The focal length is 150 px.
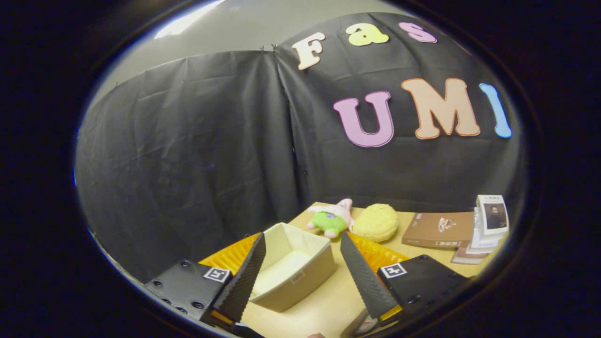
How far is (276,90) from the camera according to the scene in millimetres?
858

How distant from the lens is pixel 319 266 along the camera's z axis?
301mm

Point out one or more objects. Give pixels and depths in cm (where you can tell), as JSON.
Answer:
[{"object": "pink plush toy", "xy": [332, 217], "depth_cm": 53.9}, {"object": "desk", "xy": [328, 300]}, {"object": "beige storage box", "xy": [293, 270]}, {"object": "yellow plush", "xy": [375, 222], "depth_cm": 43.8}]

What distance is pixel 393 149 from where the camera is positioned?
0.630 meters

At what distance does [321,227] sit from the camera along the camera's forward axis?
54.7 centimetres

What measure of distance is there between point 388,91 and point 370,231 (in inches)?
26.68

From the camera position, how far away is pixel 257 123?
843mm

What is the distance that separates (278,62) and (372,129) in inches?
35.79

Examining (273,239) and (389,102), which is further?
(389,102)

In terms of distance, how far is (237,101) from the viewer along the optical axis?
77.7cm

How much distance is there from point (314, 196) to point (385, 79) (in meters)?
0.877

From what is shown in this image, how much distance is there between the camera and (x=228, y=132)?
762 mm

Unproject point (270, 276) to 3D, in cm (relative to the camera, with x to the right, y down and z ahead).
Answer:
(-11.2, 38.7, 39.6)

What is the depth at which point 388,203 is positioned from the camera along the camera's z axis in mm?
733

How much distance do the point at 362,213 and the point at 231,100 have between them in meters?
0.968

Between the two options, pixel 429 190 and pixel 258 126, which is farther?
pixel 258 126

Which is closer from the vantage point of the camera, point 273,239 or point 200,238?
point 273,239

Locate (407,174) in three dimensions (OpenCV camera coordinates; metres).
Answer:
(0.490, -0.003, 0.615)
